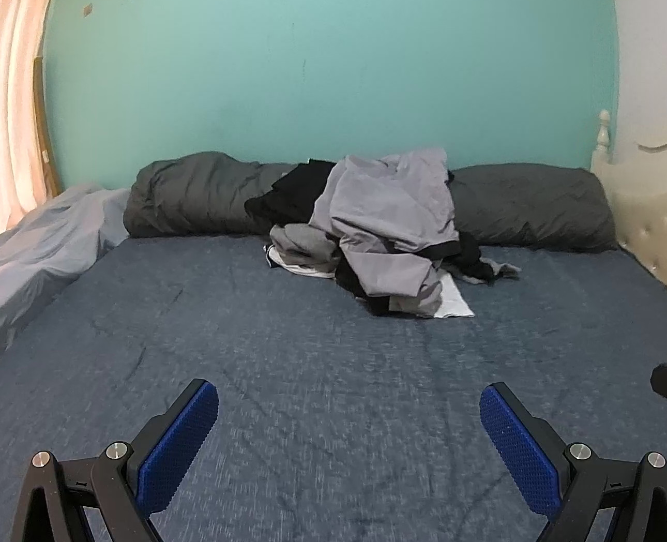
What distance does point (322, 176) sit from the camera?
0.920 meters

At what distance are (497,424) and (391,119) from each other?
1139mm

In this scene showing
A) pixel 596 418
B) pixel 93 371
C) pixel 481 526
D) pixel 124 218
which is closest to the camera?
pixel 481 526

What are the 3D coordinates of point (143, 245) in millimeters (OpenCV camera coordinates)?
(-683, -98, 997)

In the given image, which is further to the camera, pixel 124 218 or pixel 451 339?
pixel 124 218

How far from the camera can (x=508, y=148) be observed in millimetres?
1040

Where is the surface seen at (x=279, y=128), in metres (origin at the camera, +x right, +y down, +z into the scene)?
(-0.196, -0.515, 1.059)

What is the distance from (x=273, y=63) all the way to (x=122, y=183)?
76.8 cm

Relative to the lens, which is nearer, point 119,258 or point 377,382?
point 377,382

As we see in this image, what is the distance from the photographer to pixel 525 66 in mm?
865

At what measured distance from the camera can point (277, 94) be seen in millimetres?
999

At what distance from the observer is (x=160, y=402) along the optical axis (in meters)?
0.458

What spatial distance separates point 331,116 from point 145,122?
0.723 meters

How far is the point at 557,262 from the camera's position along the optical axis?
85.1cm

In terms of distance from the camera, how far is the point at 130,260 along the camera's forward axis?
0.901 meters

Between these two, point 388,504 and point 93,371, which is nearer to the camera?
point 388,504

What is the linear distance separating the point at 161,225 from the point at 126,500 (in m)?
1.109

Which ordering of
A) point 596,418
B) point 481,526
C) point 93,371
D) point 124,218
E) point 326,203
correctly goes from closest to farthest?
point 481,526 → point 596,418 → point 93,371 → point 326,203 → point 124,218

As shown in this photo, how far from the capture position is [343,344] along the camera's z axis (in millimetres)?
598

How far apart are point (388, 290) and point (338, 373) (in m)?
0.195

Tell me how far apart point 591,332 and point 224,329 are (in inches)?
33.90

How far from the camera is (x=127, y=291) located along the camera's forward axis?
2.487 feet

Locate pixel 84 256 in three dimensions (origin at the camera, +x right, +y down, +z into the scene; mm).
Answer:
(-862, -65, 852)
